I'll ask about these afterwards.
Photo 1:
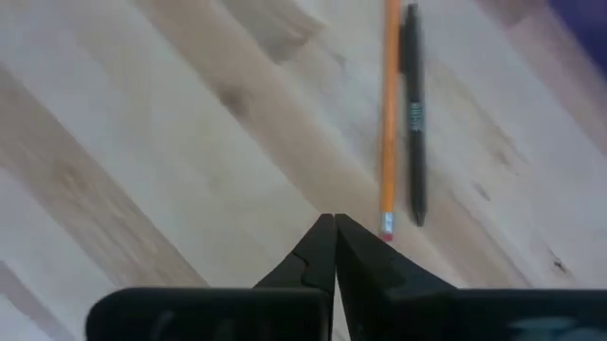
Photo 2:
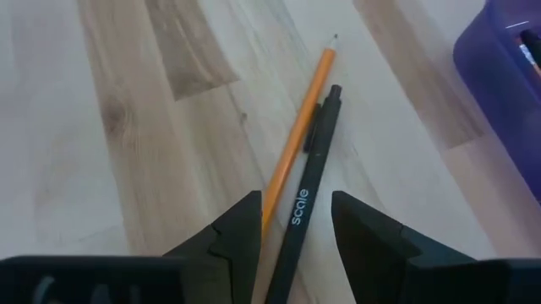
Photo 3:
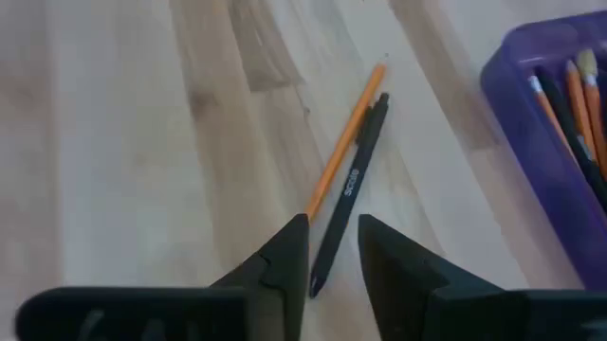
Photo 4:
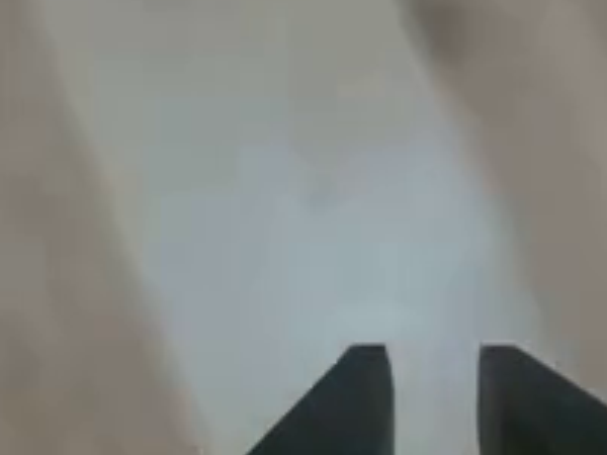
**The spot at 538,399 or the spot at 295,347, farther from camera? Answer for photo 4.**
Comparing the spot at 295,347 and the spot at 538,399, the more distant object is the spot at 295,347.

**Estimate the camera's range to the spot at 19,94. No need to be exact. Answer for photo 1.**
Along the camera's viewing axis, the spot at 19,94 is 199 millimeters out.

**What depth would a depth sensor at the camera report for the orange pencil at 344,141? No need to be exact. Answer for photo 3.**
The orange pencil at 344,141 sits 208 millimeters from the camera.

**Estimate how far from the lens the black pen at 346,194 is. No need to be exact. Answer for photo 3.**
The camera is separated from the black pen at 346,194 by 192 millimeters.

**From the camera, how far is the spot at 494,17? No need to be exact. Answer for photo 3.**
The spot at 494,17 is at a depth of 260 millimeters.

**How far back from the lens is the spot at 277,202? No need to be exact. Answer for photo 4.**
The camera's distance to the spot at 277,202 comes out to 234 millimeters.

